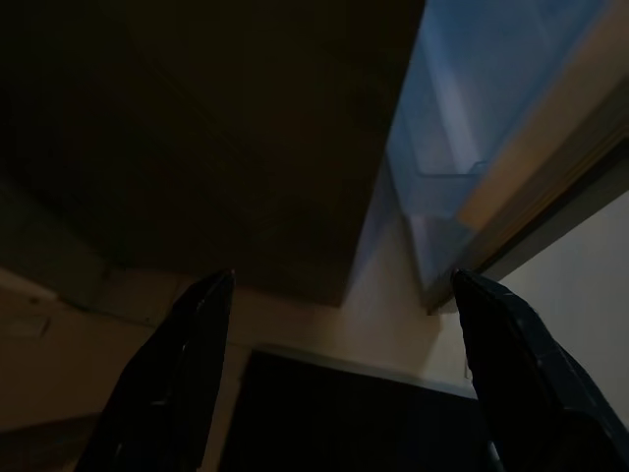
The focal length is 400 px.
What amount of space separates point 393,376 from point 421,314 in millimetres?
136

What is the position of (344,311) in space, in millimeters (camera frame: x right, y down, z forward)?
(56, 160, 800)

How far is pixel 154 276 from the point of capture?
0.832 meters

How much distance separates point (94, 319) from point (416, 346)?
647mm

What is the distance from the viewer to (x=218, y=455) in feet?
2.255

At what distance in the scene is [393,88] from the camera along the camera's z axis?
0.786 feet

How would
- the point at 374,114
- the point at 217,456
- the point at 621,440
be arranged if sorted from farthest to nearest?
1. the point at 217,456
2. the point at 374,114
3. the point at 621,440

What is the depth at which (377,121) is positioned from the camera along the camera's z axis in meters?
0.267

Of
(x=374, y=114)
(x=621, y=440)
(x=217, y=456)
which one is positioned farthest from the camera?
(x=217, y=456)

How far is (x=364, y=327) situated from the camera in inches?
31.01

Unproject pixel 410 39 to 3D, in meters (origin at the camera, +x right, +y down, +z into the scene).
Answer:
(0.050, -0.102, 0.209)

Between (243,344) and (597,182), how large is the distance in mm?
656

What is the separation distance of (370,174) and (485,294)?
0.238 metres

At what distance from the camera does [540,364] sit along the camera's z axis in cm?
7.0

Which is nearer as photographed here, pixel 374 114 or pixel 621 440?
pixel 621 440

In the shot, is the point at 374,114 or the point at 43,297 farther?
the point at 43,297

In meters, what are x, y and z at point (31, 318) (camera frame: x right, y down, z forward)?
(-0.572, 0.173, 0.783)

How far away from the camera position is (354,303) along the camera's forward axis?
2.645ft

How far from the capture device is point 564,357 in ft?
0.238

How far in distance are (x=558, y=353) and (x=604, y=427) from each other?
1.5cm

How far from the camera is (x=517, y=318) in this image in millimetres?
79

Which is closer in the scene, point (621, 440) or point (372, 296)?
point (621, 440)

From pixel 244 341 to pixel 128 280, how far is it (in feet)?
0.932
